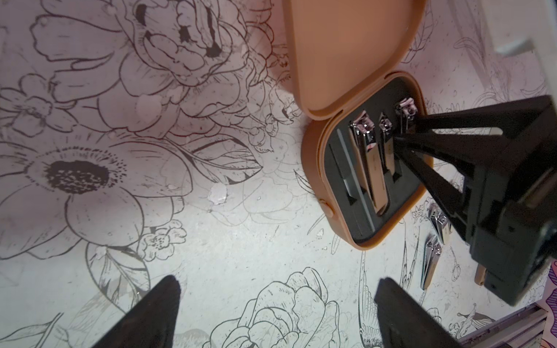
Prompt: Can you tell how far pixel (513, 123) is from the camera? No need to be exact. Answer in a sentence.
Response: In this image, the depth of pixel (513, 123) is roughly 14 centimeters.

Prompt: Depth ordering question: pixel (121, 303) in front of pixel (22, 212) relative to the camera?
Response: no

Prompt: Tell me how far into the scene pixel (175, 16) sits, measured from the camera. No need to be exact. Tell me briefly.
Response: By my estimate, pixel (175, 16) is 12 centimeters from the camera.

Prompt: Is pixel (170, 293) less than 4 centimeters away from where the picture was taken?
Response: no

